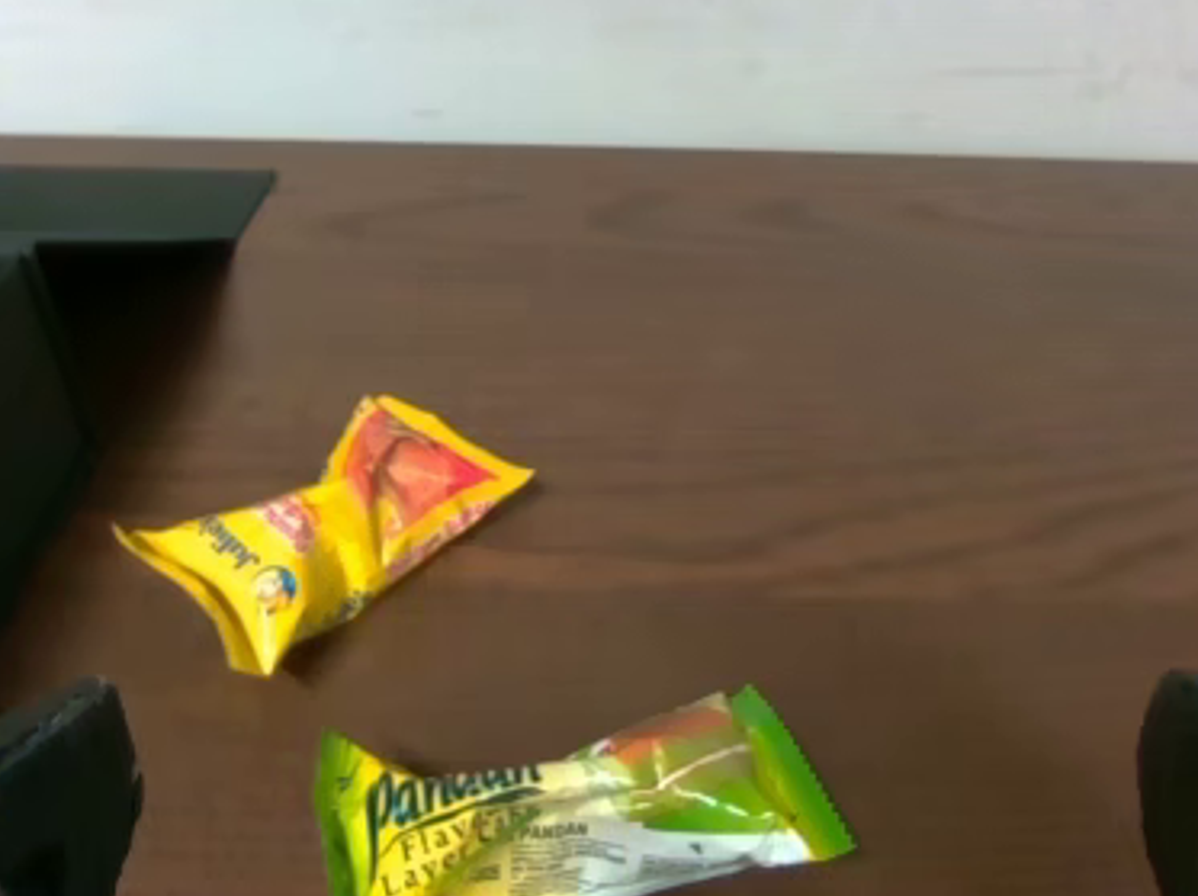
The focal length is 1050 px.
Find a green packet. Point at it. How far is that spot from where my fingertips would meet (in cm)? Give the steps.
Where the fingertips would meet: pixel (617, 757), depth ≈ 9.5 cm
Green packet: pixel (476, 859), depth ≈ 22.8 cm
Forward = object depth - fingertip depth = 22.8 - 9.5 = 13.3 cm
Right of the fingertips ≈ -3.1 cm
Down from the fingertips ≈ 7.1 cm
Total distance = √(forward² + right² + down²) = √(13.3² + (-3.1)² + 7.1²) = 15.4 cm
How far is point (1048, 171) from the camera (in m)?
0.59
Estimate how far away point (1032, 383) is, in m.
0.42
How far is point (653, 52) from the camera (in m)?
0.59
